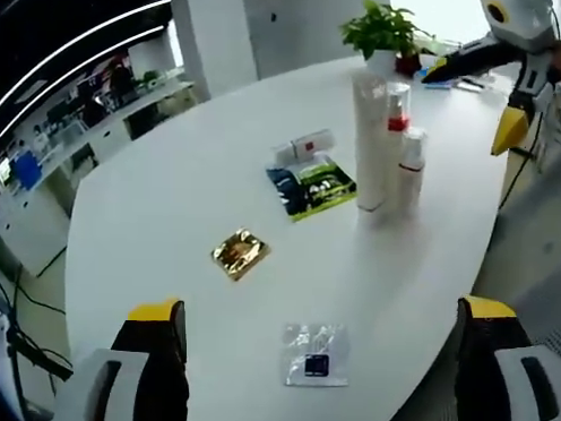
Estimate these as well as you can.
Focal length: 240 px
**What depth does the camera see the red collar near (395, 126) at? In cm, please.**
23.3 cm

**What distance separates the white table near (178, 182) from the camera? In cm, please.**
49.5 cm

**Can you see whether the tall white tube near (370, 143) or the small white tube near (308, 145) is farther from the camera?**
the small white tube

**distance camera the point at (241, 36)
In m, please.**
2.318 m

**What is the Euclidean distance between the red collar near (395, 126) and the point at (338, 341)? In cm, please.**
23.5 cm

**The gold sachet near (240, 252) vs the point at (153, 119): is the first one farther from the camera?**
no

